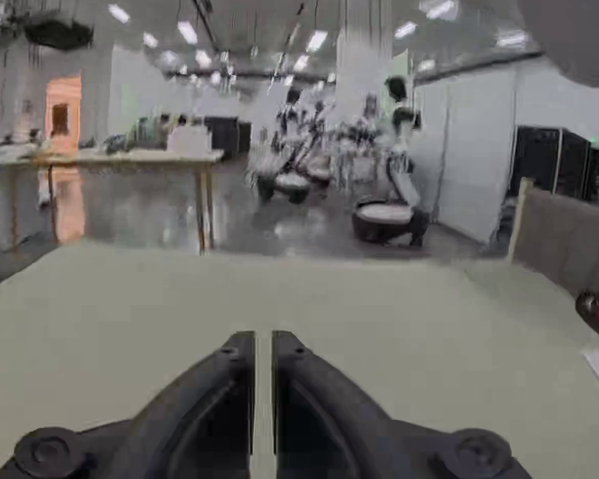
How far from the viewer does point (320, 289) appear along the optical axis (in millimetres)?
949

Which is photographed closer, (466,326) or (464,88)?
(466,326)

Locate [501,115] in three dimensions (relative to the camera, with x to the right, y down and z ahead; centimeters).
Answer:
(198.3, -110.6, 222.3)

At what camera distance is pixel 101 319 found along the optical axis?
618 mm

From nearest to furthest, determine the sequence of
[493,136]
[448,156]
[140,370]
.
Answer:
[140,370] → [493,136] → [448,156]

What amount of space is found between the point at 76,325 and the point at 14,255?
2007 millimetres

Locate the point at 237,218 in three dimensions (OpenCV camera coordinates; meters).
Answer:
(-0.758, -0.255, 3.528)

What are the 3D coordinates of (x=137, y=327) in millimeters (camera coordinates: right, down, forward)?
(-388, 227, 627)

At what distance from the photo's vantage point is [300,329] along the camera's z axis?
2.379ft

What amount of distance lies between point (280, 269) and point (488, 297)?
78.3 centimetres

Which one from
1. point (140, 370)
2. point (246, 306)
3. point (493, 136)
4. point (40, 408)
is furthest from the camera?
point (493, 136)

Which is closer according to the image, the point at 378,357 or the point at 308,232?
the point at 378,357

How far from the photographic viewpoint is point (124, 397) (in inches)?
16.55

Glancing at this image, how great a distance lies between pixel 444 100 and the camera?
2.951m

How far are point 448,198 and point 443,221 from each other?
0.924 ft

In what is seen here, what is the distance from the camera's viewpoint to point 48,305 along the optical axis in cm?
60.4

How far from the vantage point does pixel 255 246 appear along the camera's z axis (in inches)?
104.41

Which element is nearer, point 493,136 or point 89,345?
point 89,345

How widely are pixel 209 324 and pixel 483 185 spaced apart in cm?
290.0

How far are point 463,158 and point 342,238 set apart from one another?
1598mm

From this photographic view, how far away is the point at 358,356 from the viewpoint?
63.7 cm

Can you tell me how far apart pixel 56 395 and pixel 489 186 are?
3.245 metres

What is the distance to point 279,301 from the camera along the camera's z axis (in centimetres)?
85.0
